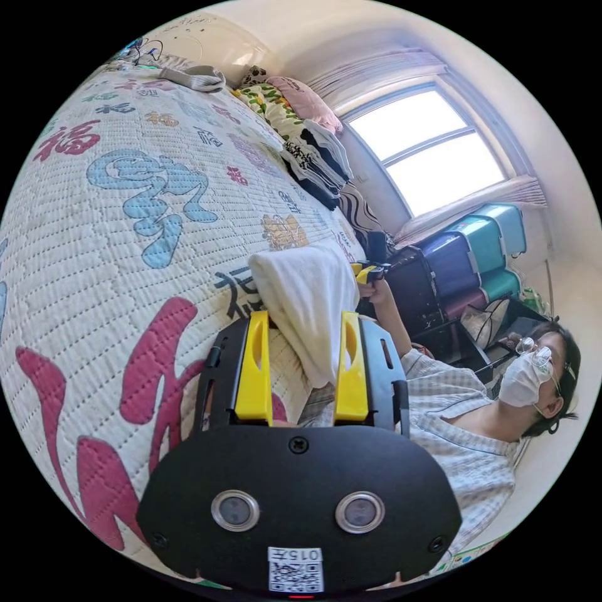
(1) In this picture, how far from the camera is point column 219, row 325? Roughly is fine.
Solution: Maybe 14cm.
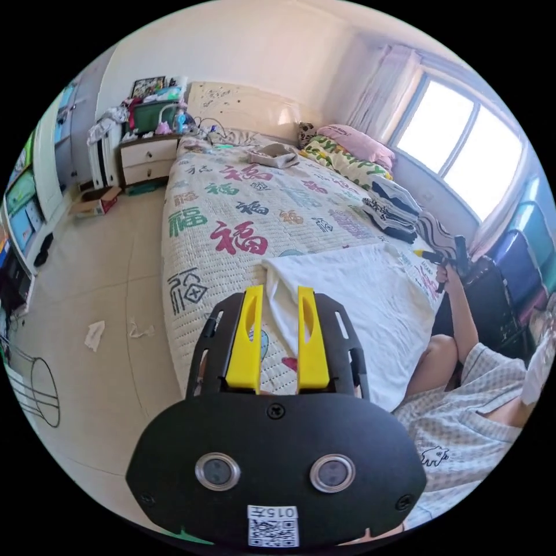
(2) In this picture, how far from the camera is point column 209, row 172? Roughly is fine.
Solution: Maybe 54cm.
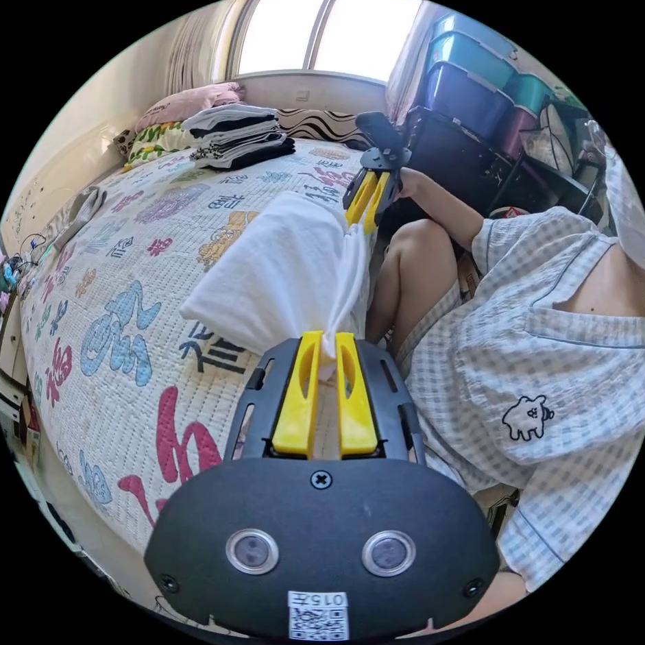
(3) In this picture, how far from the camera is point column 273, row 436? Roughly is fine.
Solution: Maybe 6cm.
